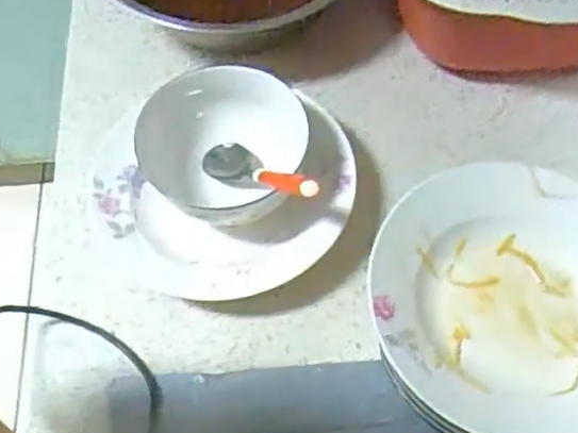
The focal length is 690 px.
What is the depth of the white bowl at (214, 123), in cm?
52.4
